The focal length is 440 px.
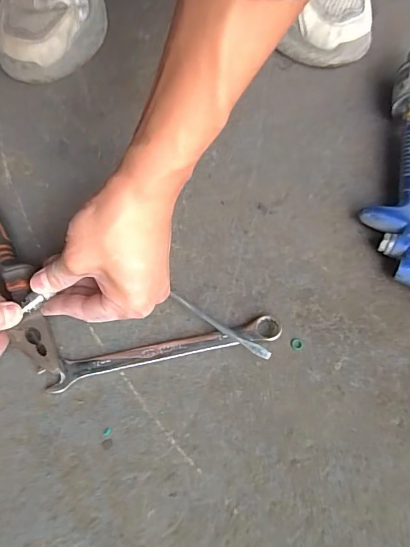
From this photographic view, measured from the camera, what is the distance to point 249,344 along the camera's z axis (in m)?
0.33

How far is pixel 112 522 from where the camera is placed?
27.0 cm

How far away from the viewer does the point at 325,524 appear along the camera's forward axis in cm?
28.1

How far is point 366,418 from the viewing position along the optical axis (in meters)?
0.32

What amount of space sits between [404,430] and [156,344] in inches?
7.39

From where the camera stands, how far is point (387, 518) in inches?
11.27

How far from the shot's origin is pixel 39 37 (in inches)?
17.49

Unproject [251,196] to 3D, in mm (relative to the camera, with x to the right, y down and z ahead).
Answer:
(39, -66, 415)

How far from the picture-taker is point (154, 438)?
0.987 feet

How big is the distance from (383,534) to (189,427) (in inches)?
5.65

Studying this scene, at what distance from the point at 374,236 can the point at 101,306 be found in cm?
23.8

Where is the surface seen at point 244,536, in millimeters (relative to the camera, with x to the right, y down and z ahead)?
(27, 173, 274)

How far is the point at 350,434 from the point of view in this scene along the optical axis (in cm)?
31.4

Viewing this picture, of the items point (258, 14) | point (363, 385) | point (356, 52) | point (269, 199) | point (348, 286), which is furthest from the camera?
point (356, 52)

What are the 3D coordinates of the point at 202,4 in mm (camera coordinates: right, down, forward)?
(-3, -126, 233)

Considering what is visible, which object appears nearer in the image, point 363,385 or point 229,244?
point 363,385

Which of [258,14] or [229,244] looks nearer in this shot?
[258,14]

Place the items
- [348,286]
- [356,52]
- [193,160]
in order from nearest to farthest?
[193,160], [348,286], [356,52]

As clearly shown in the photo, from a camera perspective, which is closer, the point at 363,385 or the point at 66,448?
the point at 66,448

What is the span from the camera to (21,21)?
0.45 meters

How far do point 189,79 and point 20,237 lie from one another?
21.3 cm

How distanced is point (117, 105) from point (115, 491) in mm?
358

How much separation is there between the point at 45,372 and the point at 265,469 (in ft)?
0.57
